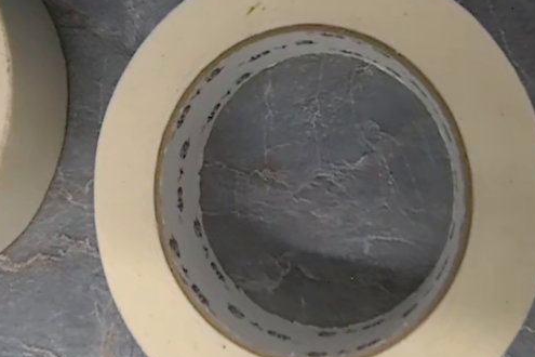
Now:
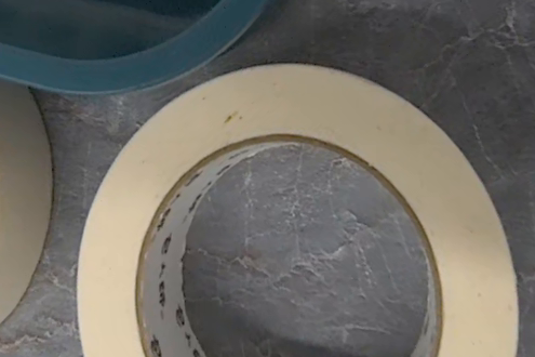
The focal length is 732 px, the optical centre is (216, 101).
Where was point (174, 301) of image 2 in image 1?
[192, 211]
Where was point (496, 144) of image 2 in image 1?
[524, 48]
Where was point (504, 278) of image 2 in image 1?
out of view
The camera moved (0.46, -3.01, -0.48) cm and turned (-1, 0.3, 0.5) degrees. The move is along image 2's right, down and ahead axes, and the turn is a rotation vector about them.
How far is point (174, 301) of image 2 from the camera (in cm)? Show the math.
In image 1: (192, 211)
Lens distortion: small, but non-square pixels can throw off triangulation
Depth ≈ 22.5 cm
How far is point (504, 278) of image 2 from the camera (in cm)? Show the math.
In image 1: out of view, so can't triangulate
Depth ≈ 17.7 cm
